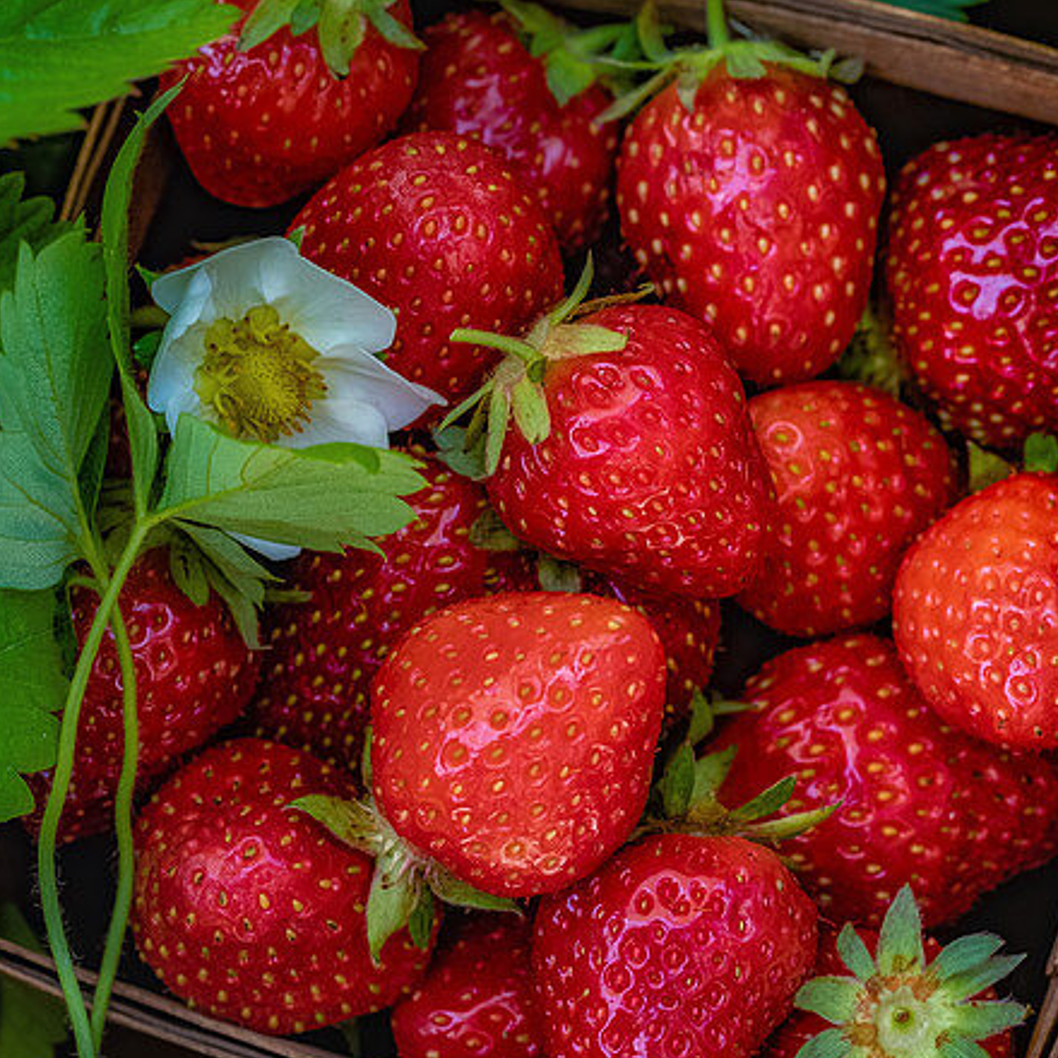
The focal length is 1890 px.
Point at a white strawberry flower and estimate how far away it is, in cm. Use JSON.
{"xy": [277, 352], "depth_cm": 20.7}
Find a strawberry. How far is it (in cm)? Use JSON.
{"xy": [756, 200], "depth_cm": 21.5}
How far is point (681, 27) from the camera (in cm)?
22.8
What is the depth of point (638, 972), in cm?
20.2
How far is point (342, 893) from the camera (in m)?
0.215
